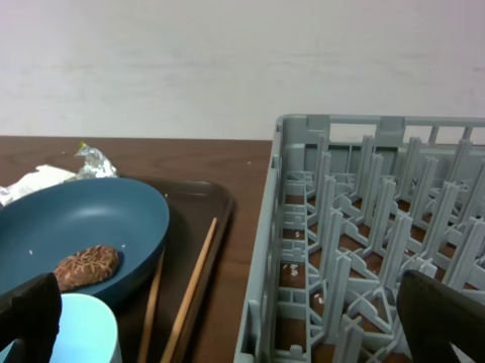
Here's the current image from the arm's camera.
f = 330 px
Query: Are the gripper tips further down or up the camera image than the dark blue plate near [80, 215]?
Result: Down.
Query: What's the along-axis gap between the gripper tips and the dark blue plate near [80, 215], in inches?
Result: 10.8 inches.
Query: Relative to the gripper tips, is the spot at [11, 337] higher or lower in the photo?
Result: Lower.
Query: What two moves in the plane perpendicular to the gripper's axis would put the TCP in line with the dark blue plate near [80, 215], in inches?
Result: Left: 7.4 inches and down: 5.3 inches.
